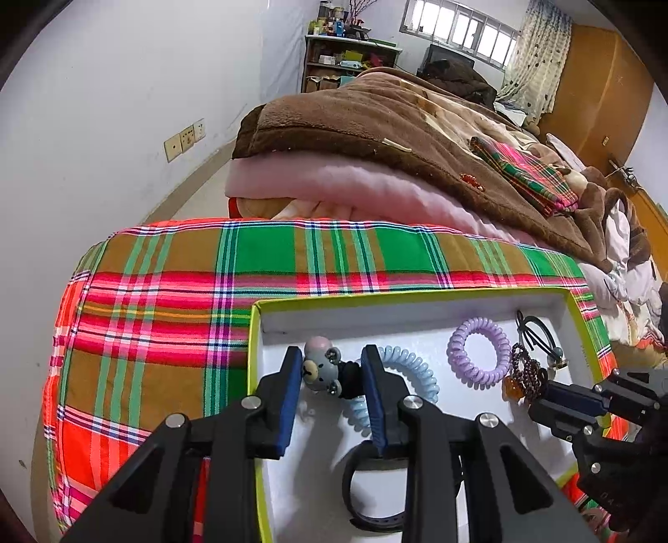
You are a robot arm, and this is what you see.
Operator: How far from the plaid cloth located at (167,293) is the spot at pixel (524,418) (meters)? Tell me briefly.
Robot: approx 0.271 meters
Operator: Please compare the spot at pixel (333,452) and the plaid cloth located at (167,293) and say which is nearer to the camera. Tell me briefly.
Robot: That would be the spot at pixel (333,452).
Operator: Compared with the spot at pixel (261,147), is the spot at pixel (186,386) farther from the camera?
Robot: No
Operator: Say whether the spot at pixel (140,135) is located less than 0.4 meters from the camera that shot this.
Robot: No
